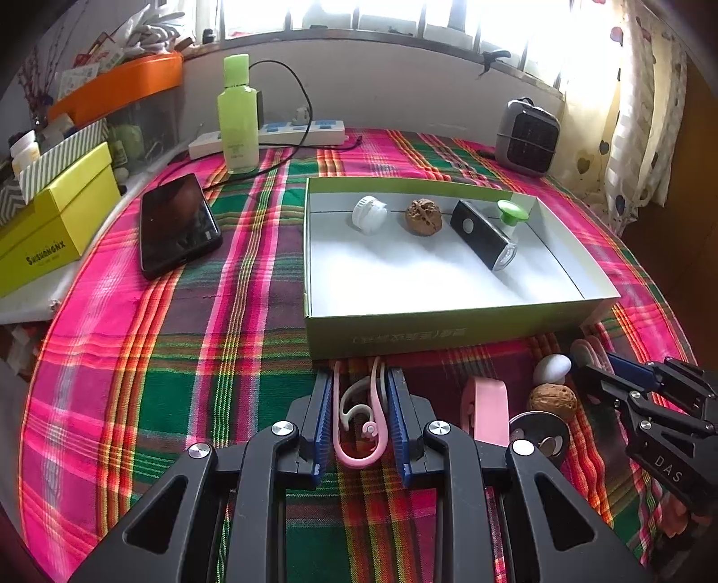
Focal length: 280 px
> The point at [243, 343] vs the point at [395, 145], which is nearer the lens?
The point at [243, 343]
> Say the depth of the point at [375, 429]. No need to be exact.
103 millimeters
> Is the distance from the camera to the point at [193, 402] greater than the distance to the point at [139, 174]? Write 1 for yes and 0 for no.
0
> Which object has the greater depth, the point at [318, 256] or the point at [246, 170]?
The point at [246, 170]
> Estimate how far the point at [243, 343] lies from the point at [193, 402] in the physical scene. No need to be exact.
45 millimeters
